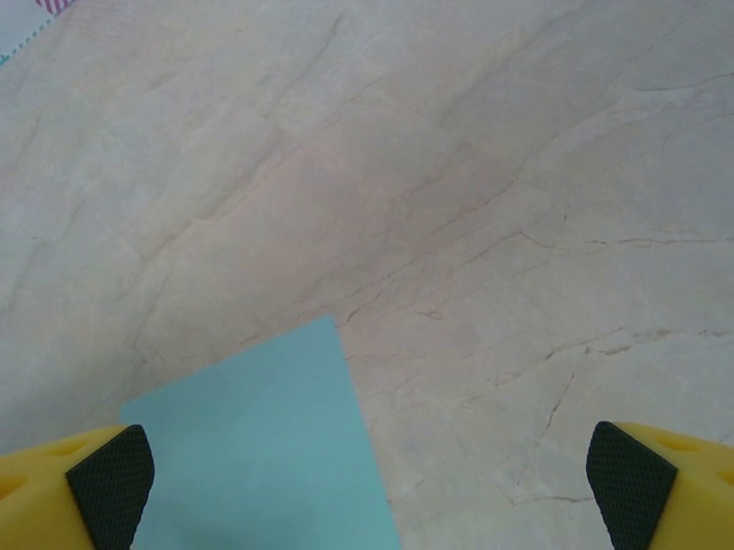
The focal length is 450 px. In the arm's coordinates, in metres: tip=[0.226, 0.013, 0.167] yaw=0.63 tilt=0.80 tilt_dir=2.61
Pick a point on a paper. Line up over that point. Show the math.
Paper: at (266, 466)
Where the gripper would land: (484, 413)
Offset right in the picture: about -0.136 m
Offset up in the picture: about -0.032 m
Picture right, in the arm's axes = (cos(yaw), sin(yaw)) = (cos(0.63), sin(0.63)) = (0.808, 0.589)
Picture up, in the arm's axes = (-sin(yaw), cos(yaw)) = (-0.589, 0.808)
Move = offset right * picture right + offset up * picture up = -0.136 * (0.808, 0.589) + (-0.032) * (-0.589, 0.808) = (-0.091, -0.106) m
Target = tip + move = (0.226, 0.013) + (-0.091, -0.106) = (0.135, -0.093) m
Length of the move = sqrt((-0.091)^2 + (-0.106)^2) = 0.140 m
Lined up before moving (within 0.02 m)? 0.140 >= 0.02, so no
